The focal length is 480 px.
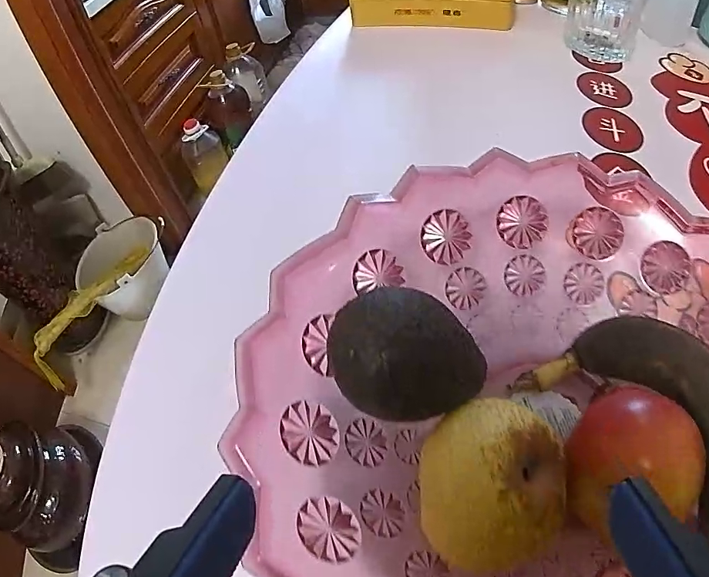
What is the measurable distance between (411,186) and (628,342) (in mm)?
138

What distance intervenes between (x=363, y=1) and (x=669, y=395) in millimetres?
502

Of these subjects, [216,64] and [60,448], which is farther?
[216,64]

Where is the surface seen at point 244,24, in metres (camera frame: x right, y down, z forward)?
(-0.437, -0.988, 1.546)

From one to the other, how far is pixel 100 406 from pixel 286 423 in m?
1.163

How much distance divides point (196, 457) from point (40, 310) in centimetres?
111.2

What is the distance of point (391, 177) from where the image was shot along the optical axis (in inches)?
13.57

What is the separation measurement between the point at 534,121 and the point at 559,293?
0.190 m

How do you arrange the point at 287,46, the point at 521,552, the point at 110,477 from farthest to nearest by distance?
the point at 287,46
the point at 110,477
the point at 521,552

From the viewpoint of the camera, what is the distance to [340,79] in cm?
43.6

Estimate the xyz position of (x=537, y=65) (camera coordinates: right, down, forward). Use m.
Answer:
(0.173, -0.231, 0.417)

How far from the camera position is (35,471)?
75.3 centimetres

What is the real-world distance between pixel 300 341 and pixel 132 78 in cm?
122.7

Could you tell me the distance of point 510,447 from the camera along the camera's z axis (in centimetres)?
16.0

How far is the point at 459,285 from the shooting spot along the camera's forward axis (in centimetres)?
25.3

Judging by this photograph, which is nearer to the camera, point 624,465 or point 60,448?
point 624,465

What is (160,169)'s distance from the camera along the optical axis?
3.951ft

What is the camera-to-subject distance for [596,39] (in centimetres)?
40.2

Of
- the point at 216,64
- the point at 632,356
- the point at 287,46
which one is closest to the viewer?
the point at 632,356

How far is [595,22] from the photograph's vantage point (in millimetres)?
391

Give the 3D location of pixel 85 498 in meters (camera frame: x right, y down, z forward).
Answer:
(-0.615, 0.427, 0.850)

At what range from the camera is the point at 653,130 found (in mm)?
349

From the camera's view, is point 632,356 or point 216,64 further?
point 216,64
